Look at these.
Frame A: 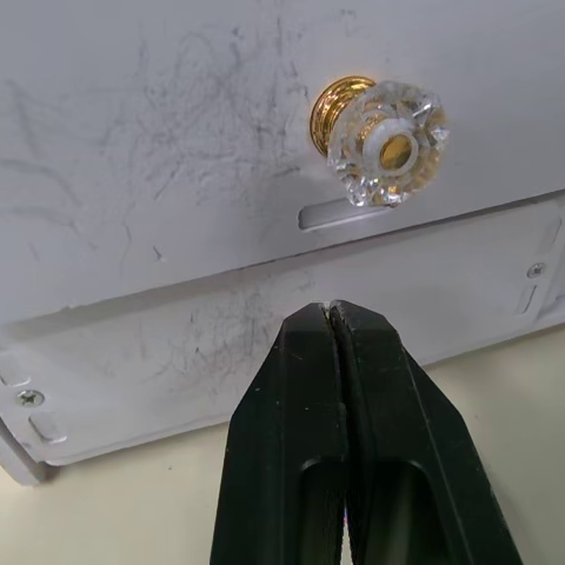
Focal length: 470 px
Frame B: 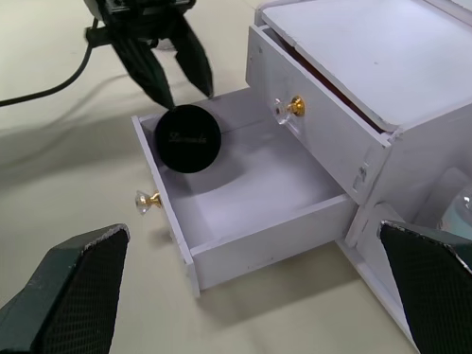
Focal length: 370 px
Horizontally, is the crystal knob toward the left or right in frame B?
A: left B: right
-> A: left
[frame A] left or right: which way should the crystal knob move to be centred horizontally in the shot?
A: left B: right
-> A: left
